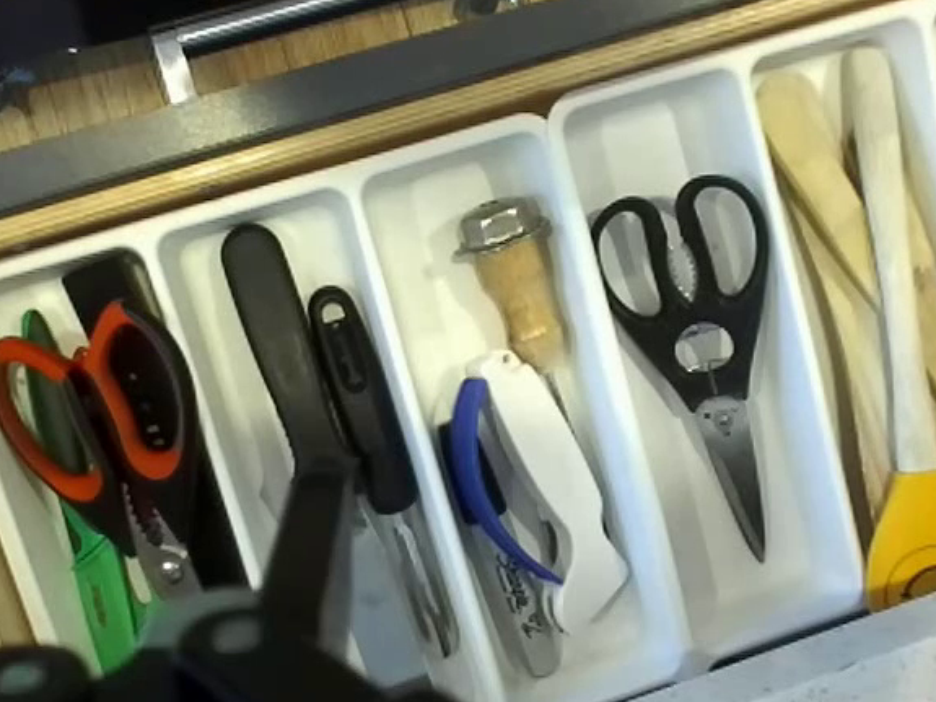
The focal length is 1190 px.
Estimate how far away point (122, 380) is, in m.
0.524
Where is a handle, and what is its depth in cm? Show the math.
Position in the image: (870, 88)
Edges: (863, 48), (921, 471)
Size in the image = √((921 − 863)² + (471 − 48)²) = 427 px
Real size ≈ 20.4 cm
Depth = focal length × real size ÷ size in the image = 1190 × 20.4 ÷ 427 = 56.9 cm
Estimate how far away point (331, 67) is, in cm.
45.4
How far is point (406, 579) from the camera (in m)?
0.591
